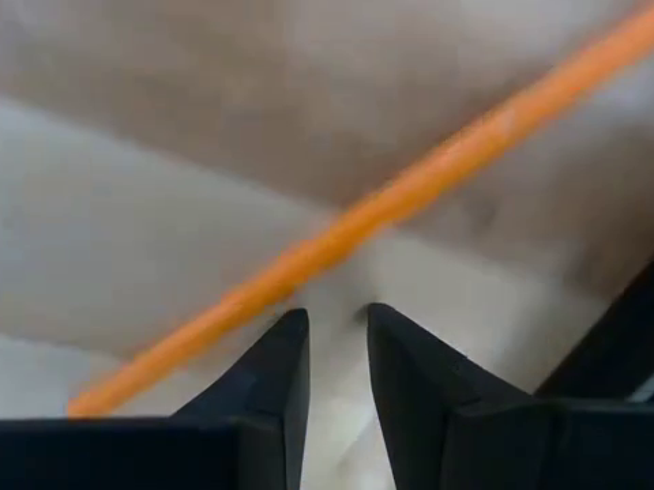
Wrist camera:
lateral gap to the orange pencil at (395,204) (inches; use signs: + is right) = 0.5
